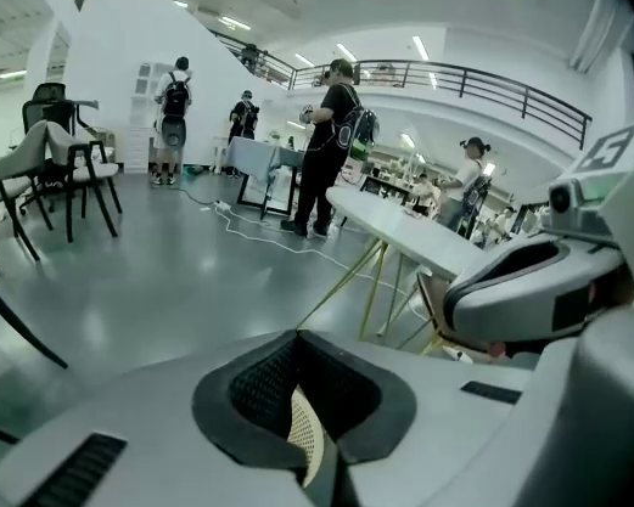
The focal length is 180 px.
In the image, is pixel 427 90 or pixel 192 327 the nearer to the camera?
pixel 192 327

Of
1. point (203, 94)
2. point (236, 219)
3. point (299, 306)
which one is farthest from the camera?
point (203, 94)

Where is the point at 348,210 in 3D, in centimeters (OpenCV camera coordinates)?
(5.1, -6.8, 29.0)

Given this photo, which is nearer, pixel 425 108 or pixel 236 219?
pixel 236 219

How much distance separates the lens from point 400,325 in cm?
116.3

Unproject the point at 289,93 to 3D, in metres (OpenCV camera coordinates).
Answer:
(-0.829, -5.527, 4.972)

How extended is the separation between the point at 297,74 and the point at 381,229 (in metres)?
7.645

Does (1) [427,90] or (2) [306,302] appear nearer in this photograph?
(2) [306,302]

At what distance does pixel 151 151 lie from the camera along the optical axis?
84.60 inches

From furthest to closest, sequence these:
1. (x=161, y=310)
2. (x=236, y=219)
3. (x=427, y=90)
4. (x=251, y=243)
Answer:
(x=427, y=90) → (x=236, y=219) → (x=251, y=243) → (x=161, y=310)

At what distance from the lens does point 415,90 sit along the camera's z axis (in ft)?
9.519

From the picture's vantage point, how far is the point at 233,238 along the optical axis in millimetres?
1413

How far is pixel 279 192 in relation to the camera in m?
3.247

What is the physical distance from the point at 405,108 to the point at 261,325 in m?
4.853

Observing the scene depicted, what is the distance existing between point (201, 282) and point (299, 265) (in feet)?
2.355

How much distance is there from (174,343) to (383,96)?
212.50 inches

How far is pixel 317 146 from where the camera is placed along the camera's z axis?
147.7cm

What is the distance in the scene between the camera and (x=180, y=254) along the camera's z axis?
102.8cm

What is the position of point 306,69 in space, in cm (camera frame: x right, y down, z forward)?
(-18.8, -613.9, 449.9)

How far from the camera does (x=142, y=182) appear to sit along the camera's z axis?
1794 mm

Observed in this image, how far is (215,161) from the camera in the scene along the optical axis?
3307mm

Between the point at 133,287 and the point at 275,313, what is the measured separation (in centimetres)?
77.9

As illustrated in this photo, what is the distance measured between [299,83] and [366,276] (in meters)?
6.952
